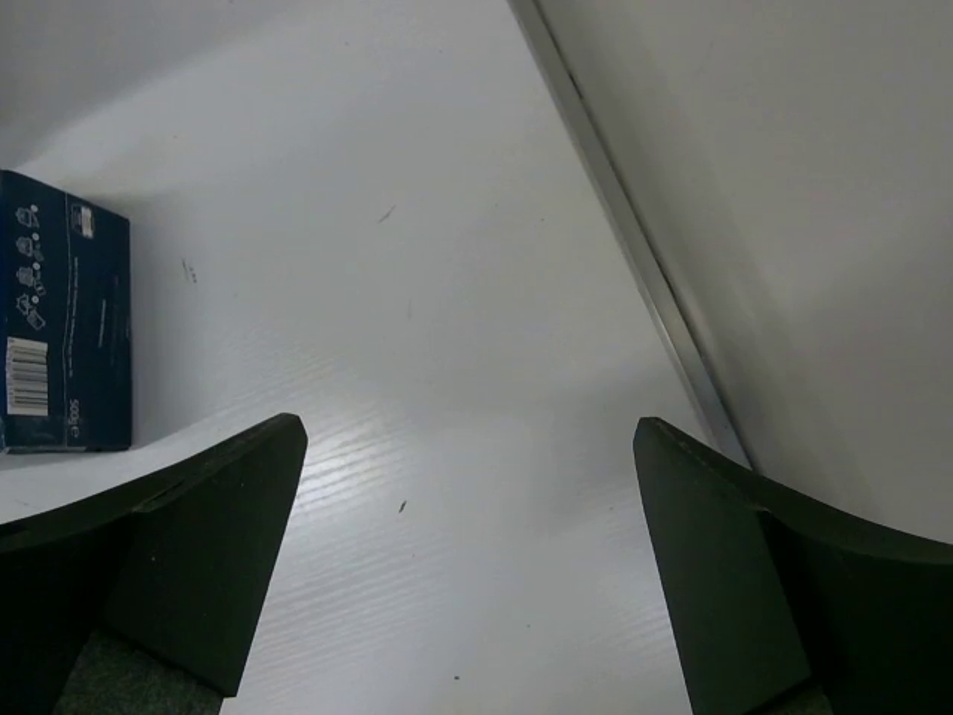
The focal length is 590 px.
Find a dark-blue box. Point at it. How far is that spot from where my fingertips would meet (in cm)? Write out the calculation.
Where the fingertips would meet: pixel (466, 428), depth: about 14.9 cm
Dark-blue box: pixel (64, 256), depth: about 29.5 cm
Ahead = object depth - fingertip depth = 29.5 - 14.9 = 14.6 cm
Right of the fingertips: about -21.1 cm
Down from the fingertips: about -6.8 cm
Distance = sqrt(ahead^2 + right^2 + down^2) = sqrt(14.6^2 + (-21.1)^2 + (-6.8)^2) = 26.5 cm
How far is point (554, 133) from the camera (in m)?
0.33
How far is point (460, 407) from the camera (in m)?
0.32
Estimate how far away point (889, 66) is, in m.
0.33
